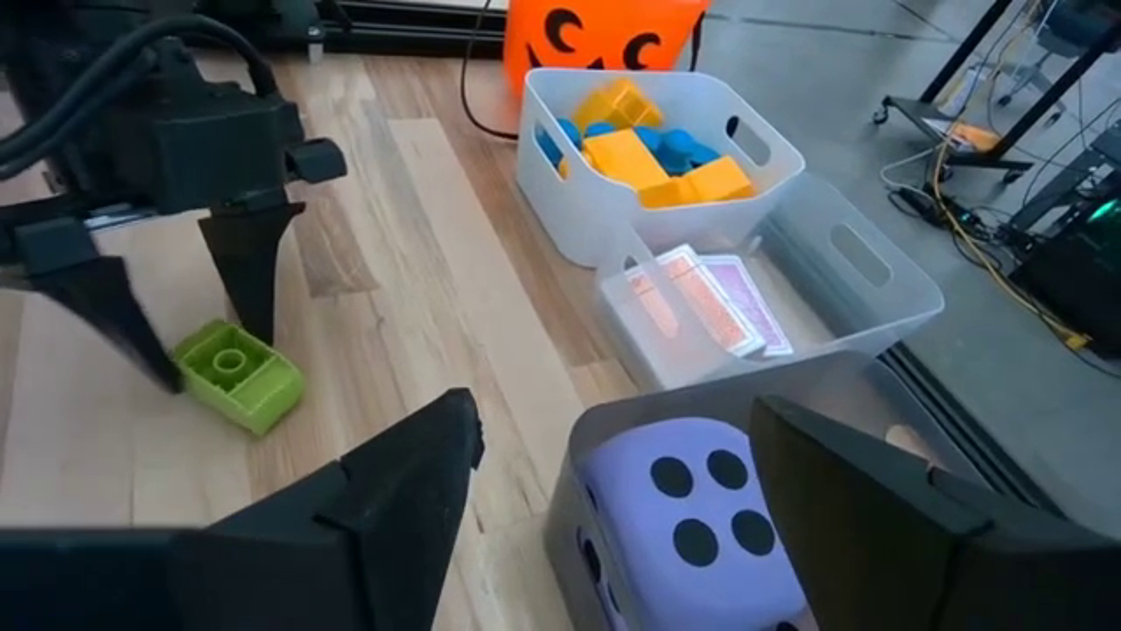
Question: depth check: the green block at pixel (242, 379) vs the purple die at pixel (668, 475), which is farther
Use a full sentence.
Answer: Between the green block at pixel (242, 379) and the purple die at pixel (668, 475), the greater distance from the camera belongs to the green block.

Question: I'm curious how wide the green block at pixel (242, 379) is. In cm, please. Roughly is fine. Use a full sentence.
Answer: The physical width of the green block at pixel (242, 379) comes out to 4 centimetres.

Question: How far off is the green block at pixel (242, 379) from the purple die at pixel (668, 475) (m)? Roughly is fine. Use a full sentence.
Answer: Between the purple die at pixel (668, 475) and the green block at pixel (242, 379), the distance is 0.20 metres.

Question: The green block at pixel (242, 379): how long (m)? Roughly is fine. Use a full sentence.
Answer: The longest side of the green block at pixel (242, 379) is approximately 0.06 metres.

